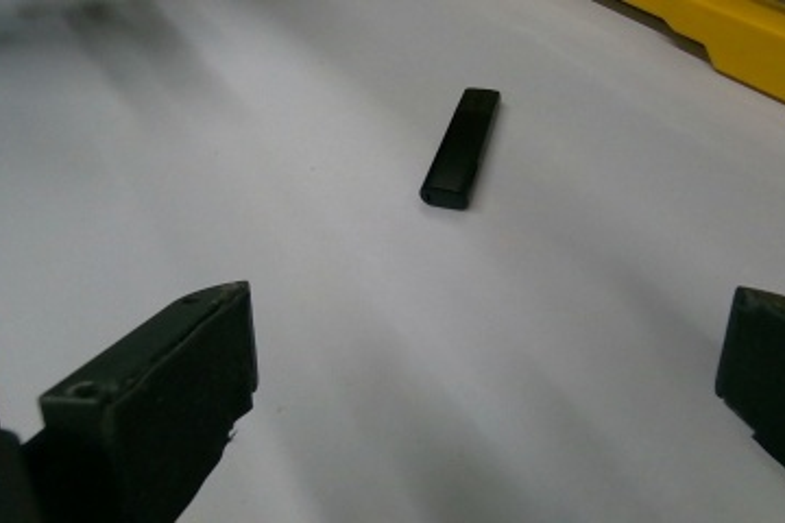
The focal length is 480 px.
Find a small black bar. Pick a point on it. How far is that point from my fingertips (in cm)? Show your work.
Where the fingertips would meet: pixel (475, 288), depth ≈ 11.2 cm
Small black bar: pixel (445, 190), depth ≈ 17.3 cm
Forward = object depth - fingertip depth = 17.3 - 11.2 = 6.1 cm
Right of the fingertips ≈ -0.6 cm
Down from the fingertips ≈ -3.2 cm
Distance = √(forward² + right² + down²) = √(6.1² + (-0.6)² + (-3.2)²) = 6.9 cm
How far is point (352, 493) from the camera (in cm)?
12.8
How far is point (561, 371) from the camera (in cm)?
14.0
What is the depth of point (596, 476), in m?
0.12
